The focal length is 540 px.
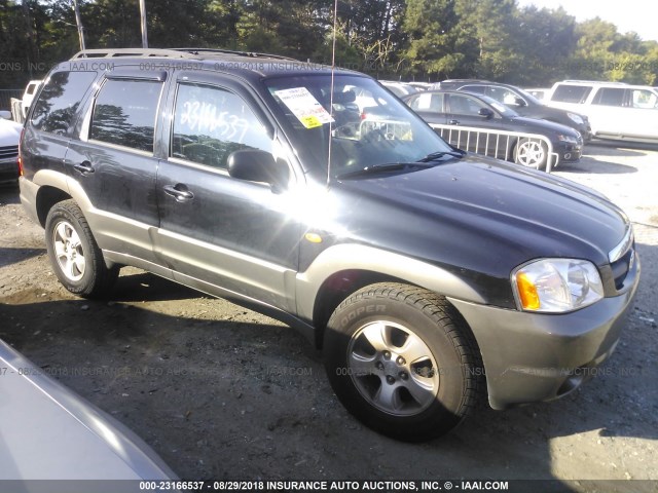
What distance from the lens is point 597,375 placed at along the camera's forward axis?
3508 millimetres

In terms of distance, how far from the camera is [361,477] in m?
2.62

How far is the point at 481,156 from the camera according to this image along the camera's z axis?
13.3 ft

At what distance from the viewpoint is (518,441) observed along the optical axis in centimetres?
291

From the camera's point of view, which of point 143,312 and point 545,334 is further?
point 143,312

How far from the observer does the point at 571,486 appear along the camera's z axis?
8.46ft

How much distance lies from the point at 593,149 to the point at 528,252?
14.2 meters

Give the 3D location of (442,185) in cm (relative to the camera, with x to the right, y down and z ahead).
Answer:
(65, -35, 308)

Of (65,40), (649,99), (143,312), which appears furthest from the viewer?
(65,40)

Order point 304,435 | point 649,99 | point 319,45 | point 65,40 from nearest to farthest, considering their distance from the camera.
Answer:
1. point 304,435
2. point 649,99
3. point 65,40
4. point 319,45

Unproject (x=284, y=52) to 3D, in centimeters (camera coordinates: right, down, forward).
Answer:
(-301, -1304, 3644)

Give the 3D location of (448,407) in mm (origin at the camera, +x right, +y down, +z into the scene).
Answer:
(582, 782, 2631)

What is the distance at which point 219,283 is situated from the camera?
348 centimetres

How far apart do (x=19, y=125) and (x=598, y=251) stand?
886 cm

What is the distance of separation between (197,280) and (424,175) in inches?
64.1

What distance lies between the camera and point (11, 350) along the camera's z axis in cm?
217

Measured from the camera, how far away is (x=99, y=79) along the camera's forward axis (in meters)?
4.11

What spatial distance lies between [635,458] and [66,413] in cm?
268

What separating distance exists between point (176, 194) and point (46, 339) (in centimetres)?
150

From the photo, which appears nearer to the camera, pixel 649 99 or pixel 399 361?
pixel 399 361

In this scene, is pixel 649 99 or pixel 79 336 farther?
pixel 649 99

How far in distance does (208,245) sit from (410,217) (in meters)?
1.37

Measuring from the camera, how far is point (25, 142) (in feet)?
15.2
